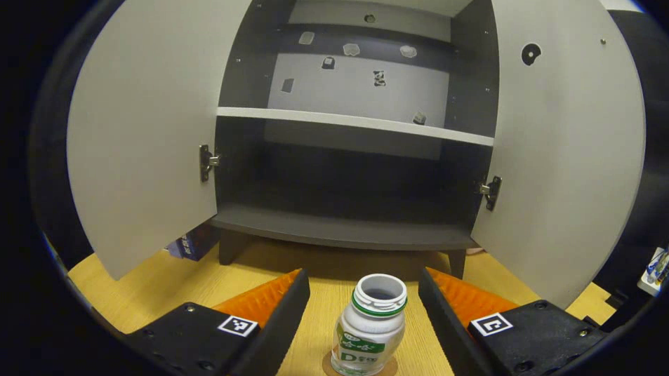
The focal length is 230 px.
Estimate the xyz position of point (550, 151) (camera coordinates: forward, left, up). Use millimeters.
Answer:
(167, -249, 41)

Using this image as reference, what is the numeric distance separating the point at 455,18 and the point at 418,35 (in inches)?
5.85

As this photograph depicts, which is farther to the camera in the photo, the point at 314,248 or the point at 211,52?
the point at 314,248

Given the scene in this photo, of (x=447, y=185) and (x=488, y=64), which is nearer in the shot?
(x=488, y=64)

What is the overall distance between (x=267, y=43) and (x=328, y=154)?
1.192 feet

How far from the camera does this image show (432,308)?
0.105m

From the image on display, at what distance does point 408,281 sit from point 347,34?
2.324 ft

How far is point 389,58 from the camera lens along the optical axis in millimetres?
494

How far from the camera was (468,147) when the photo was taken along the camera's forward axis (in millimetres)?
374

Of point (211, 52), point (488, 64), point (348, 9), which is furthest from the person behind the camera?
point (348, 9)

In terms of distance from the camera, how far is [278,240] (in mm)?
507

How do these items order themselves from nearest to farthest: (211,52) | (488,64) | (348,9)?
(211,52) → (488,64) → (348,9)

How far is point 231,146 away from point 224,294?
304 millimetres

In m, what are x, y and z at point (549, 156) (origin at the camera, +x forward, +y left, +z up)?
(0.169, -0.248, 0.035)

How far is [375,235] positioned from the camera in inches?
13.85

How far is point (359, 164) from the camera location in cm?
55.7

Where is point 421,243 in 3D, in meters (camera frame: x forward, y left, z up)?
(0.327, -0.134, -0.102)

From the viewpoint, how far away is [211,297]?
12.17 inches

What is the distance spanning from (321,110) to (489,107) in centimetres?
40.6

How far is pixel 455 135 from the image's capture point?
0.286 metres

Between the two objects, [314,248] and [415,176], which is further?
[415,176]

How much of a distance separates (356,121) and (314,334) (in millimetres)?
362

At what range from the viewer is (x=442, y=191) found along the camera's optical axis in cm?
48.8
